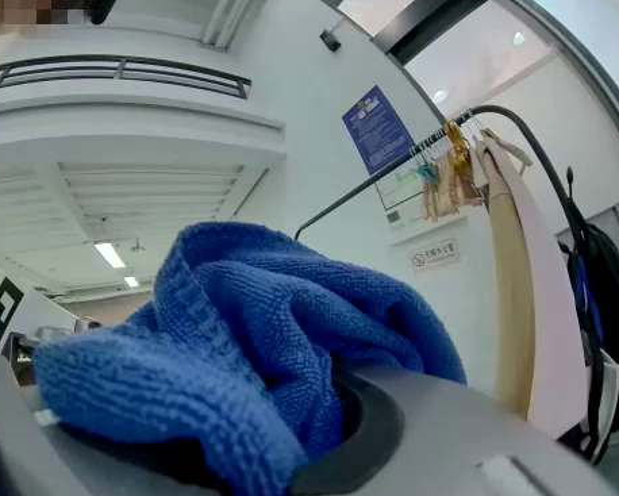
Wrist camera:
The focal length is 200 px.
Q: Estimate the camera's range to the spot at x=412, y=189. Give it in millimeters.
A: 954 millimeters
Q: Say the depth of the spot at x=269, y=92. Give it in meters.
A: 1.74 meters
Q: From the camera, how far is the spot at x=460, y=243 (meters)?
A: 0.85 meters
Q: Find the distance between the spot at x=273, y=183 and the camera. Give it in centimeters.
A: 187 centimeters
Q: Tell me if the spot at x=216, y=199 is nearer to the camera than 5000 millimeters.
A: Yes
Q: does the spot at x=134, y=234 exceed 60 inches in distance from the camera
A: Yes
